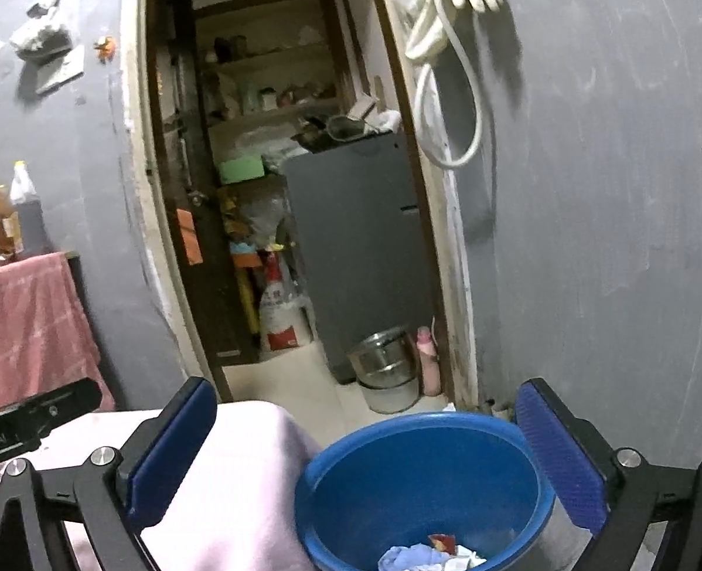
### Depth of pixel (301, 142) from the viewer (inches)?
The depth is 56 inches.

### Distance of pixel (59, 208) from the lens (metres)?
Roughly 0.68 metres from the viewpoint.

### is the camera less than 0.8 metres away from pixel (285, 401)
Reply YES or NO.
NO

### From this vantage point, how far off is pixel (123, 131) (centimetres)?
Estimated at 69 centimetres.

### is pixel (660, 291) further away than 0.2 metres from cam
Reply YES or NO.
YES

